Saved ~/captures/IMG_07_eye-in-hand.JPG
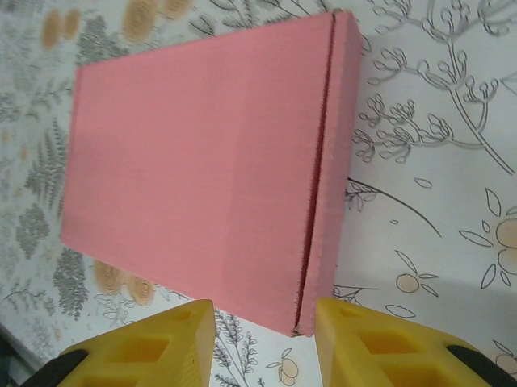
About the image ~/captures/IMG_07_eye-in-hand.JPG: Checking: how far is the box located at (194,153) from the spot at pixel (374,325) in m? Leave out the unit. 0.118
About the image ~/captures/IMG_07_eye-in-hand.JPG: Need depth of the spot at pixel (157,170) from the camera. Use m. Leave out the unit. 0.174
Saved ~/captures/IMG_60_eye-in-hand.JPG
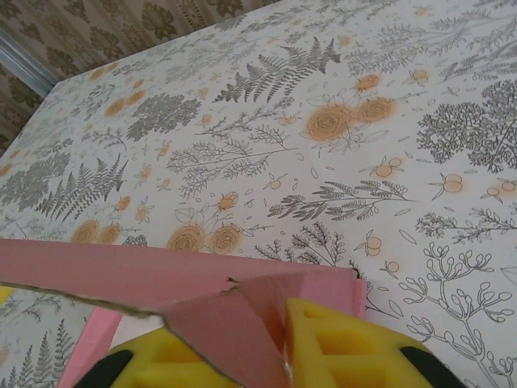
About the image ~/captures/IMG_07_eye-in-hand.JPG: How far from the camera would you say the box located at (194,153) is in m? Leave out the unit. 0.160
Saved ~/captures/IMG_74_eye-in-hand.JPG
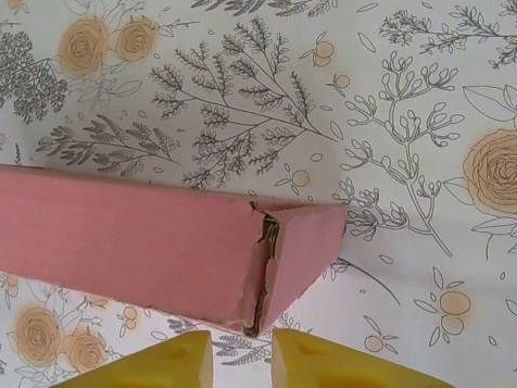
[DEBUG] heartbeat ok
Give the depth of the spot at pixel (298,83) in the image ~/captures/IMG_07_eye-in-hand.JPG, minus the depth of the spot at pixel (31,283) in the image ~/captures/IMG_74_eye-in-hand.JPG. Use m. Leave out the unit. -0.147
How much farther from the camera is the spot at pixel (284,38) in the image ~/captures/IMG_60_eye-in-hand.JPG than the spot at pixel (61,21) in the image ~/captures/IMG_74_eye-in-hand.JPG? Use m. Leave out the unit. 0.122
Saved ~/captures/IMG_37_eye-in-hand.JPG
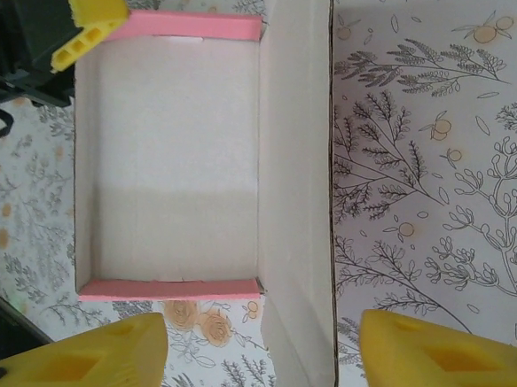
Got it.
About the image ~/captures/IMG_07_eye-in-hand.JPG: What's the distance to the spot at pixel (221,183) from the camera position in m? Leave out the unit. 0.149
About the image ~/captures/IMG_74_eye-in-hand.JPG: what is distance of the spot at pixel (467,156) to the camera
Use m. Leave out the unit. 0.203
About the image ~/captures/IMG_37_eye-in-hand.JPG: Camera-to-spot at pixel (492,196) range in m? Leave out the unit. 0.203
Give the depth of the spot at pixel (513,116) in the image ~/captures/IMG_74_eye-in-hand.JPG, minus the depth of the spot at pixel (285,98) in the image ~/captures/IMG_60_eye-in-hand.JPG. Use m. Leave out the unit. -0.140
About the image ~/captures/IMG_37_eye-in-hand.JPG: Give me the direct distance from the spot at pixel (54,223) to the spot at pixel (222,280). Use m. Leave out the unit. 0.263
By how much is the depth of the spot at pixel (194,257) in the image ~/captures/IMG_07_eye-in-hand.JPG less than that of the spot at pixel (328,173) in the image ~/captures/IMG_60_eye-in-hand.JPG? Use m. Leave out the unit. 0.107
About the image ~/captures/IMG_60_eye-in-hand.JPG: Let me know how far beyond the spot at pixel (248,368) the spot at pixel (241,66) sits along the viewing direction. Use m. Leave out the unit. 0.346
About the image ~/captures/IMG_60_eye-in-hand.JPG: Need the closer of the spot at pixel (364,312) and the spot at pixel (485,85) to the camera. spot at pixel (364,312)
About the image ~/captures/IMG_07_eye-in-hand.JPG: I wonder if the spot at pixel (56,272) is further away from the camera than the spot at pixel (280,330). Yep.
